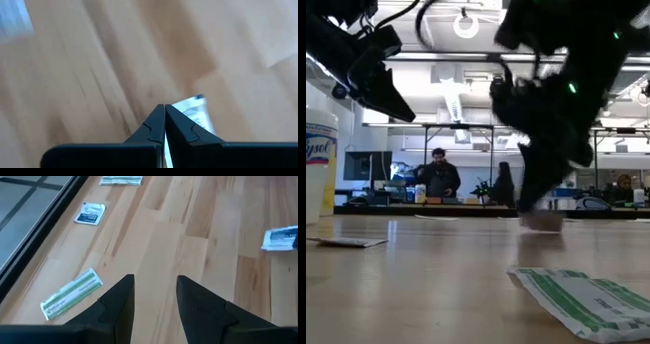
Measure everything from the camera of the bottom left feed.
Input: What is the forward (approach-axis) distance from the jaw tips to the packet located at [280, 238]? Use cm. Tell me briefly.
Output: Around 17.7 cm to go.
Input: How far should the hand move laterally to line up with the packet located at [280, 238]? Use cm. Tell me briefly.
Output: Estimate: 19.0 cm to the right.
